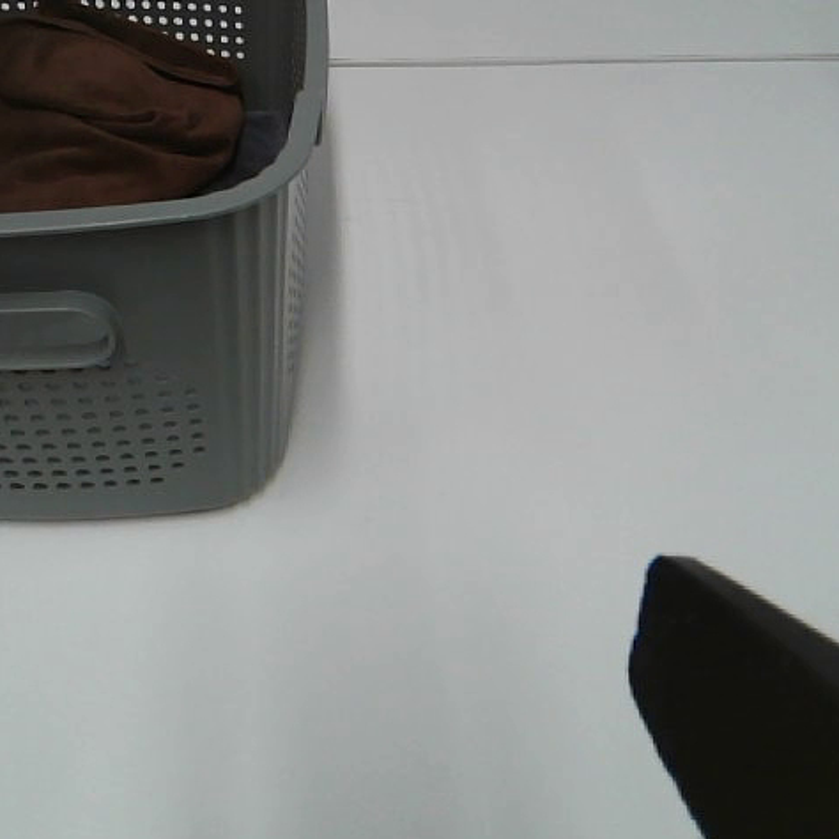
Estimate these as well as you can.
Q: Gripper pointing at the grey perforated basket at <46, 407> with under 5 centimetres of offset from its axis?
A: No
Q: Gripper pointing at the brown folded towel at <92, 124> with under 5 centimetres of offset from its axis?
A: No
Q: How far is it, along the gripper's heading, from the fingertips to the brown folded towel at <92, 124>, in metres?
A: 0.413
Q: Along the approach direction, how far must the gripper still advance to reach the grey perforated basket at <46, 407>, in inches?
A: 7.6
